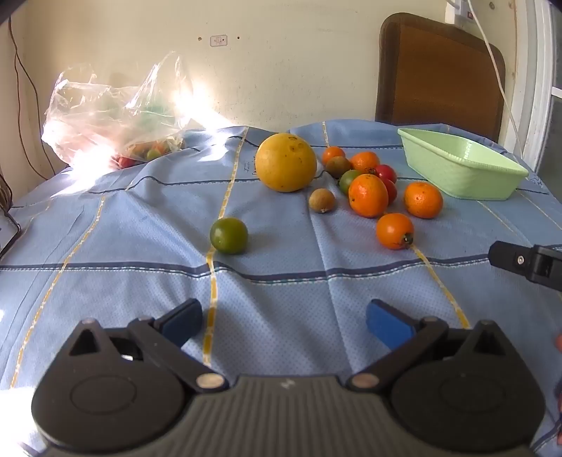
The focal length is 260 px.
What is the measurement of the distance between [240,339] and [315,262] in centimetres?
7.7

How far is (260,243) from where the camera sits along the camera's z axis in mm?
200

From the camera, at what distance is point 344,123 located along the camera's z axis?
1.465ft

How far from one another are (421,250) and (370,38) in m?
0.459

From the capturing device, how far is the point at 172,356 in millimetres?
68

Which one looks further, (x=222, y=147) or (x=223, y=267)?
(x=222, y=147)

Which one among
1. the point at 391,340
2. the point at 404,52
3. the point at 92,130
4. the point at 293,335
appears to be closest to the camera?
the point at 391,340

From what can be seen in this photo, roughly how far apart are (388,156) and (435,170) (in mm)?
123

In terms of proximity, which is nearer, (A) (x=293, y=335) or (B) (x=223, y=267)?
(A) (x=293, y=335)

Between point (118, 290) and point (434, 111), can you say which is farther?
point (434, 111)

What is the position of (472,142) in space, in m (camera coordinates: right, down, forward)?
(0.325, -0.174, 0.352)

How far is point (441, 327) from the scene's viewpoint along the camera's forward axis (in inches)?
3.19

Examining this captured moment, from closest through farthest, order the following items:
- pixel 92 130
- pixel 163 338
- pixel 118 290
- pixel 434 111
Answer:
pixel 163 338, pixel 118 290, pixel 92 130, pixel 434 111

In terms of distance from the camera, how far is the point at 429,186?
220mm

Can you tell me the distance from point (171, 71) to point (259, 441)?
434 mm

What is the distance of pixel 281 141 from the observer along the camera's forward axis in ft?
0.798

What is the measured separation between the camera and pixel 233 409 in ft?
0.159

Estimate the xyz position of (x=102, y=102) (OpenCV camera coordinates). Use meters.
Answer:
(-0.299, -0.225, 0.298)

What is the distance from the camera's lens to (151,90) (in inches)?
11.62

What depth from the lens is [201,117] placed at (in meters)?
0.479

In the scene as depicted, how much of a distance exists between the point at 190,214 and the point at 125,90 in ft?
0.949

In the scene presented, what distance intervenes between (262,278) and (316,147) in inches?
12.82

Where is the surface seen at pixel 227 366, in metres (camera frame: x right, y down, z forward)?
(-0.031, 0.063, 0.121)
